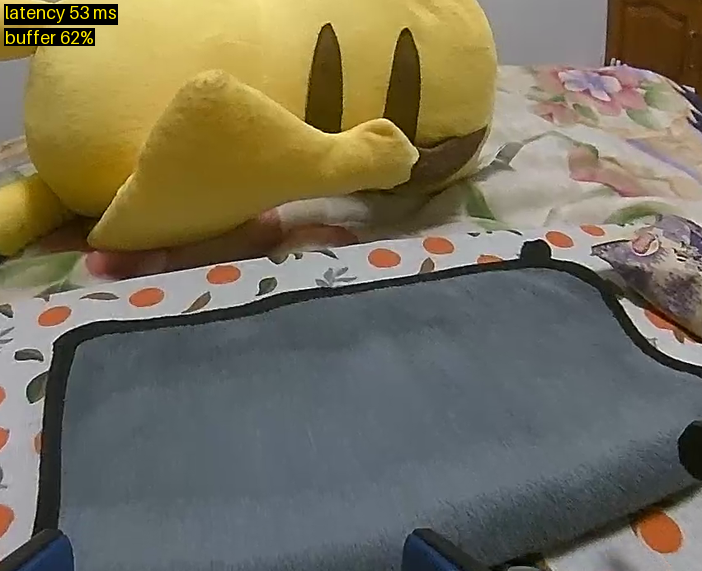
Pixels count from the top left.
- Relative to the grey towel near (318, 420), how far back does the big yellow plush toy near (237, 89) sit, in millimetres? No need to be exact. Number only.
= 95
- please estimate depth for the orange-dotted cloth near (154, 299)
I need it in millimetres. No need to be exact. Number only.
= 347
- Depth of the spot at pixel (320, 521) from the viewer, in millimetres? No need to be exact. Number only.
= 190
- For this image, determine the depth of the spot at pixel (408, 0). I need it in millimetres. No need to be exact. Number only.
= 438
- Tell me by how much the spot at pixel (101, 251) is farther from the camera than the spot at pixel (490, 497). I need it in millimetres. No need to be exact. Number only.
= 225
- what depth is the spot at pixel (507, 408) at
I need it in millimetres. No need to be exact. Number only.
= 251
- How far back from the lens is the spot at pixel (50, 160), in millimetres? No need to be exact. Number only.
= 407
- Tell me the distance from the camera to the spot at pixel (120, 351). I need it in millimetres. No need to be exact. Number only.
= 280
